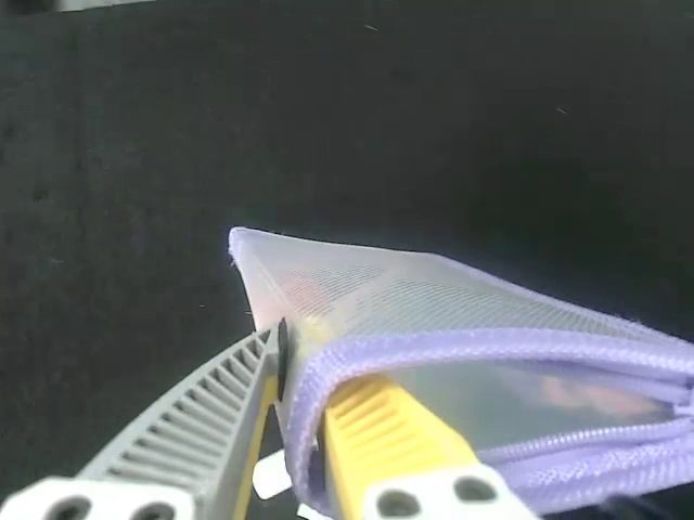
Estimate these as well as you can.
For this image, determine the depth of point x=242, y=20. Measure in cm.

About 37.6 cm.

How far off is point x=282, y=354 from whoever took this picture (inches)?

4.8 in, roughly.

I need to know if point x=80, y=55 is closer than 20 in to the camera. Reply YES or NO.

YES

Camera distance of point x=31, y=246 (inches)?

About 13.2 in from the camera.

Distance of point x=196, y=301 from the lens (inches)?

Estimated at 12.9 in.

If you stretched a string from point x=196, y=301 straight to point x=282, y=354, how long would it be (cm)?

Roughly 22.2 cm.

